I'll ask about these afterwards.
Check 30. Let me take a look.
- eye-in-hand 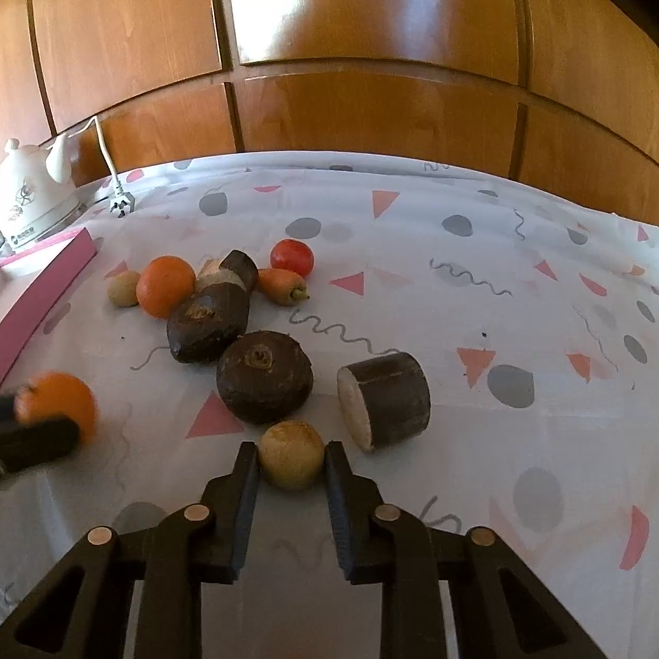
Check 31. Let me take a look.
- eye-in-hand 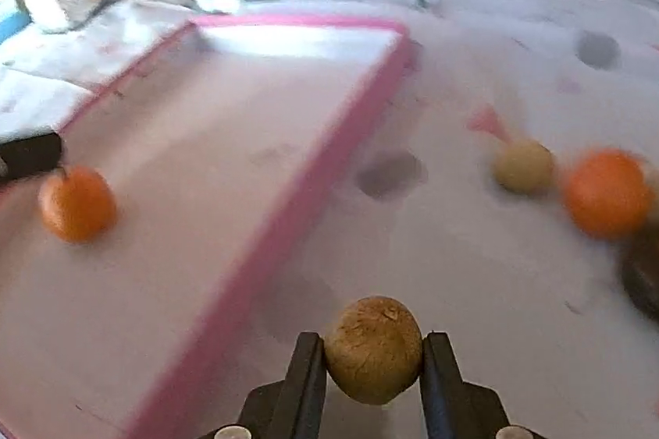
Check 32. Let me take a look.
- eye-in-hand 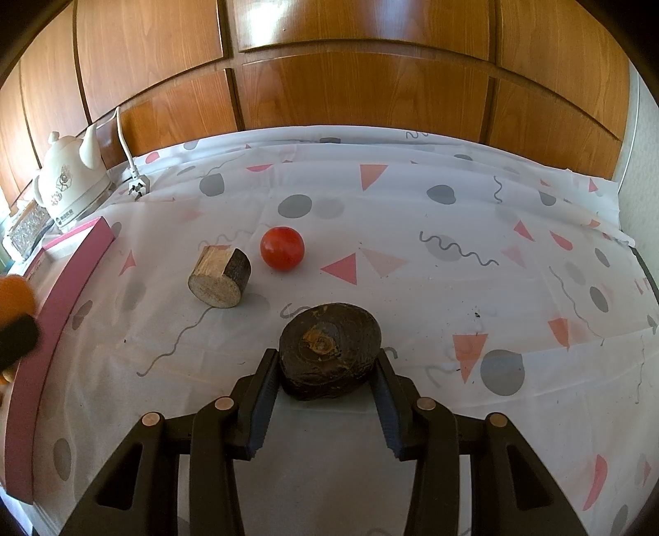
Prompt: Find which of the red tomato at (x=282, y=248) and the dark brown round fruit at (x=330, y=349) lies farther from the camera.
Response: My answer is the red tomato.

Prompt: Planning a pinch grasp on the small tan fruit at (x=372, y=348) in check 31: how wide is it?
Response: I'd put it at 25 mm.

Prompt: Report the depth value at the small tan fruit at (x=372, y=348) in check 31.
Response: Somewhere near 108 mm.

